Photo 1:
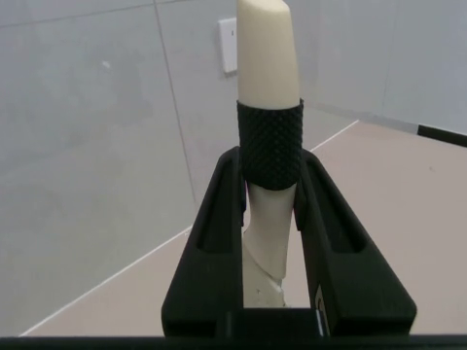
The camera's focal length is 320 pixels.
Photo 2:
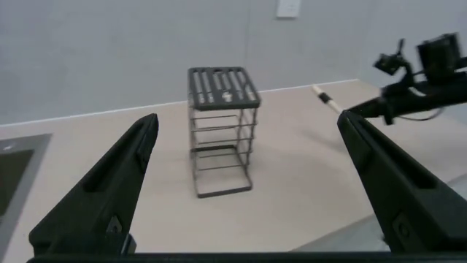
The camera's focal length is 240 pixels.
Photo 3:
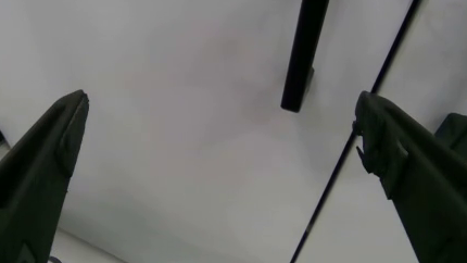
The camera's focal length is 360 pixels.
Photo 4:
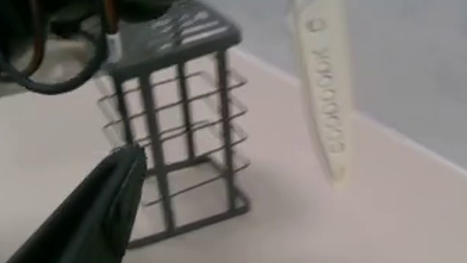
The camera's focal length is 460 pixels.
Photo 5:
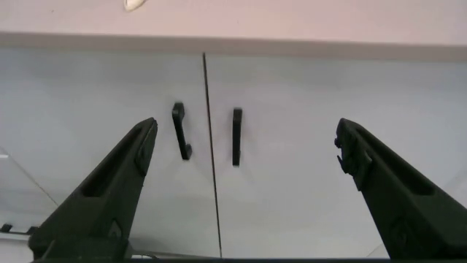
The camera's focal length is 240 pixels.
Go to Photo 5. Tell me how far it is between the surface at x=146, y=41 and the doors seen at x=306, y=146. About 9.6 inches.
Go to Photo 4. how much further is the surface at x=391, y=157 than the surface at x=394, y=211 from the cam 4.0 inches more distance.
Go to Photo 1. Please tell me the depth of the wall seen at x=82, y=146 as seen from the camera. Maybe 18.1 inches.
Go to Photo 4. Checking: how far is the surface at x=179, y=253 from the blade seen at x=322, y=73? Best guess: 12.9 inches.
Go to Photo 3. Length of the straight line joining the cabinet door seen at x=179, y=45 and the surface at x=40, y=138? Roughly 6.2 inches.
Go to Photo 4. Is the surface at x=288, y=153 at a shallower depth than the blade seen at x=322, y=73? nope
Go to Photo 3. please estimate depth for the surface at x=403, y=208 Depth: 4.0 inches.
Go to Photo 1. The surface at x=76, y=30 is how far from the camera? About 15.3 inches from the camera.
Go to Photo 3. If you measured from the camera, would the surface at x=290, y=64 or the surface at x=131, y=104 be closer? The closer one is the surface at x=290, y=64.
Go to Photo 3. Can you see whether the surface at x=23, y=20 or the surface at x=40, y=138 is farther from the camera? That's the surface at x=23, y=20.
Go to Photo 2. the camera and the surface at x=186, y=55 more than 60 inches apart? nope
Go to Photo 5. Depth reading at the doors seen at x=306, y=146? 13.4 inches.
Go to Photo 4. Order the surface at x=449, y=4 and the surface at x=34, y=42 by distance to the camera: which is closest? The surface at x=34, y=42 is nearer.
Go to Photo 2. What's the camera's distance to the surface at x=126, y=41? About 26.7 inches.
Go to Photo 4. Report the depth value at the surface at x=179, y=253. That's 19.2 inches.
